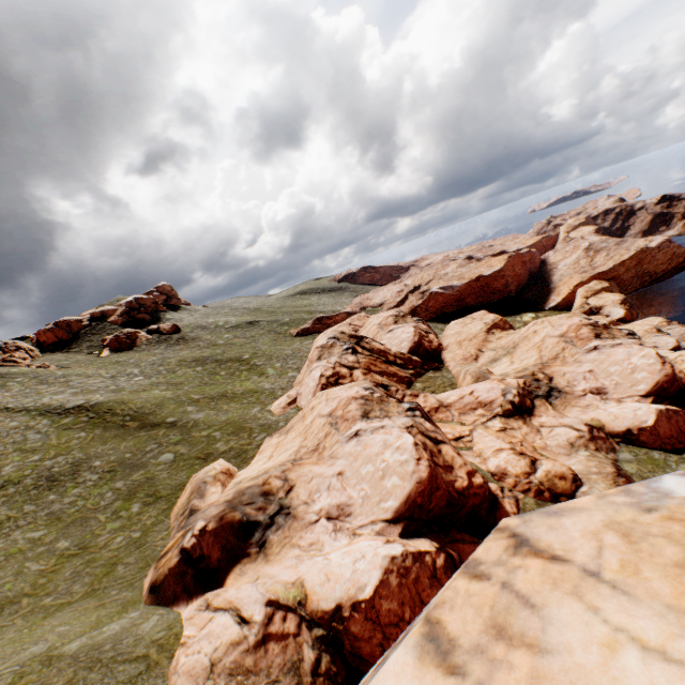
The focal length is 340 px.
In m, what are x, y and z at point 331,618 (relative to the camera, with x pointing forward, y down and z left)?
(13.88, 11.17, 0.46)

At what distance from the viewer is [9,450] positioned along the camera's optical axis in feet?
97.6

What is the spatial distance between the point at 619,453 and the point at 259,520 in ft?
86.2

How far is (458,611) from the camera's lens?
282 cm

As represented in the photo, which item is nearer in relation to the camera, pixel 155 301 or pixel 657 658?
pixel 657 658

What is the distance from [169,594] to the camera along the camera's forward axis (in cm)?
1642

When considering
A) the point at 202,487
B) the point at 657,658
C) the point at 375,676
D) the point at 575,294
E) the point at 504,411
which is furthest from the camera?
the point at 575,294

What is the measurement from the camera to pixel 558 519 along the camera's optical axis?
3.39 m

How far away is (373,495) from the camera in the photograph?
18.9 meters

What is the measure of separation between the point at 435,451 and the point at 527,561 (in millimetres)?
20027

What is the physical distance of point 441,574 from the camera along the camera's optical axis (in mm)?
14797

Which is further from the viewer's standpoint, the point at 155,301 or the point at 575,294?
the point at 155,301

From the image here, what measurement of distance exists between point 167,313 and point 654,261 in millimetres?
94417

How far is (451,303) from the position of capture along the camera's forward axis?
2736 inches

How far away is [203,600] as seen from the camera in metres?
15.6

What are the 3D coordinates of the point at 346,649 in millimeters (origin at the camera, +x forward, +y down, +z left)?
(13406, 12003, -147)

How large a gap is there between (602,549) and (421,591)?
1429 centimetres

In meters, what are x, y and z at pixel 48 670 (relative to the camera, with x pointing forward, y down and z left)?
(12.20, 11.68, 10.46)

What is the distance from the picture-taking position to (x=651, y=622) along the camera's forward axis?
2127 mm

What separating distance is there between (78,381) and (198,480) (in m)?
33.4

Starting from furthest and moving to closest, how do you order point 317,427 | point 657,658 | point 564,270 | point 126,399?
point 564,270
point 126,399
point 317,427
point 657,658

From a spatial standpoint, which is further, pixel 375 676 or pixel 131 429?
pixel 131 429

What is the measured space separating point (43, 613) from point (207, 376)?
34191 mm
